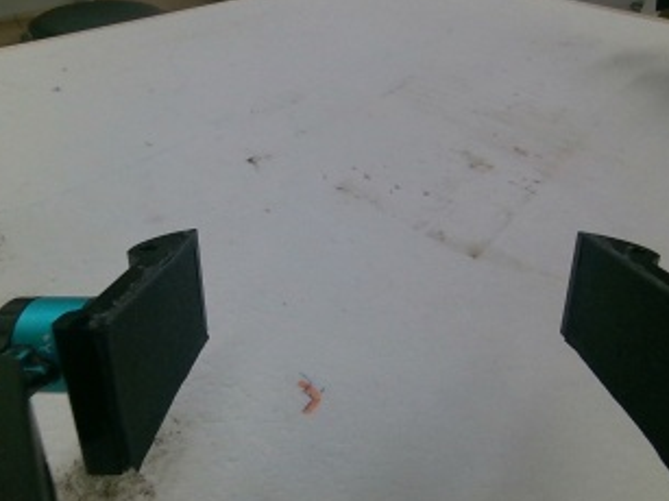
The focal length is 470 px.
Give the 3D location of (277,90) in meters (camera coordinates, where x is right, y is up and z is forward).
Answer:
(-0.037, 0.105, 0.312)

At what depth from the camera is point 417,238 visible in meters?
0.198

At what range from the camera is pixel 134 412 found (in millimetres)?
68

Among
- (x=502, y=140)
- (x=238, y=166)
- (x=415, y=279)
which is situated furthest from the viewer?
(x=502, y=140)

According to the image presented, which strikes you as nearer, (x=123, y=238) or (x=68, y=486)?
(x=68, y=486)

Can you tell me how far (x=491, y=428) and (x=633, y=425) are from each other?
43 millimetres

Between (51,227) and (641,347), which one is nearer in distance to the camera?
(641,347)

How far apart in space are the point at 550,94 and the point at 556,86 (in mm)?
22

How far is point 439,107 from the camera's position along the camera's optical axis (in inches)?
11.86

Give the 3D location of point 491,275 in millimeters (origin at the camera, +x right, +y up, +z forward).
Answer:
(61, -10, 183)

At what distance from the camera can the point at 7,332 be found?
0.074 meters

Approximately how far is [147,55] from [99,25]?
868mm

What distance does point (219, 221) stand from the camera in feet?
0.663

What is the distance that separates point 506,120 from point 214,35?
0.249 meters

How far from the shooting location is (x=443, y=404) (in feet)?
0.456

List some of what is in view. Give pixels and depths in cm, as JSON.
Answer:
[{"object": "small orange scrap", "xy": [310, 393], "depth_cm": 14.0}]

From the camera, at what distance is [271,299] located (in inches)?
6.63

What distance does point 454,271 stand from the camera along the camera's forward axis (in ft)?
0.602
